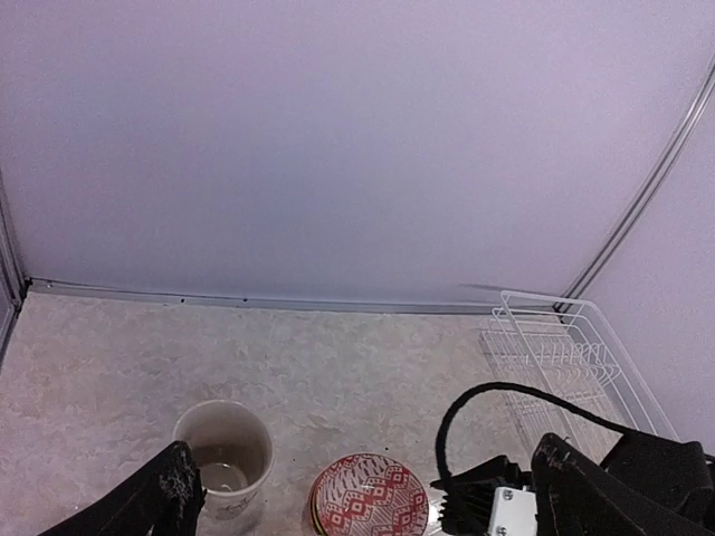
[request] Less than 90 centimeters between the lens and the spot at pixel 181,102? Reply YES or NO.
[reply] YES.
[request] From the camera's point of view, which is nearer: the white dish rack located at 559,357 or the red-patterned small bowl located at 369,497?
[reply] The red-patterned small bowl.
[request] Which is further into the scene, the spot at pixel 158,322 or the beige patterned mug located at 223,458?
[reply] The spot at pixel 158,322.
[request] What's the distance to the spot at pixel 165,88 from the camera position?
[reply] 38.2 centimeters.
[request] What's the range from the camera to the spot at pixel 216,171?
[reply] 47.6 centimeters.
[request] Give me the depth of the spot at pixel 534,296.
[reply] 88.0 centimeters.
